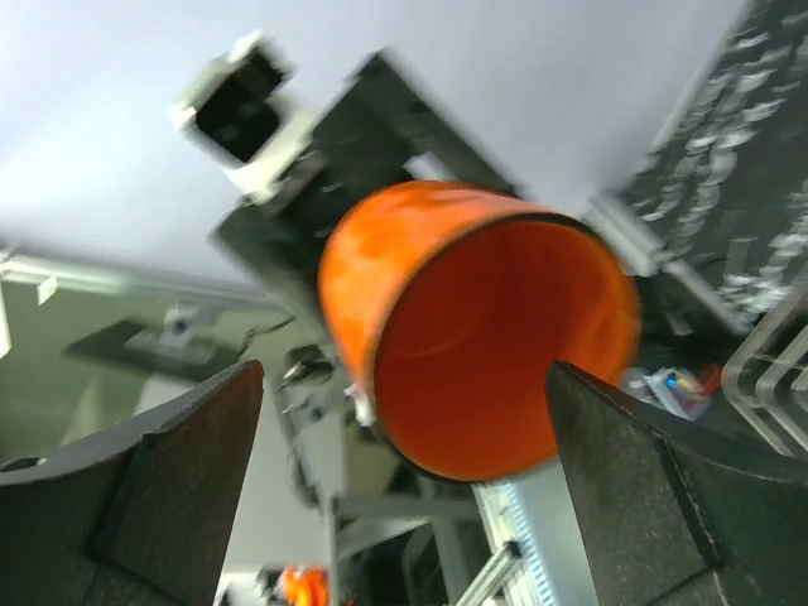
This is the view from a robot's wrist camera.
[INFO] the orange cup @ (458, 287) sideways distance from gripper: Right 0.022m
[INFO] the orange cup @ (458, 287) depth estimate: 0.195m
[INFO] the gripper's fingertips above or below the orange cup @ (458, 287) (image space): Below
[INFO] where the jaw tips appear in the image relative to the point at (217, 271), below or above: Below
